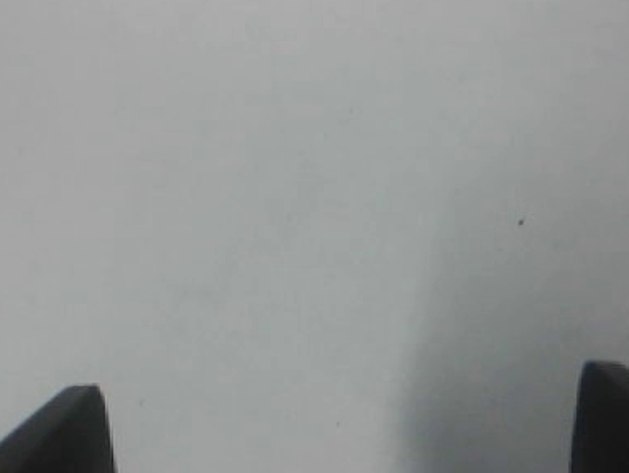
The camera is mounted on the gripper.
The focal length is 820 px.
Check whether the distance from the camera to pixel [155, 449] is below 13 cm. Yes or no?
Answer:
no
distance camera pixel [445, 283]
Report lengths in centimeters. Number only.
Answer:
21.3
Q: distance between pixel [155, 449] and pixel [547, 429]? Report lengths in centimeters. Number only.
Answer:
10.4
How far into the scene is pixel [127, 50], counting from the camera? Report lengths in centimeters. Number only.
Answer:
25.5
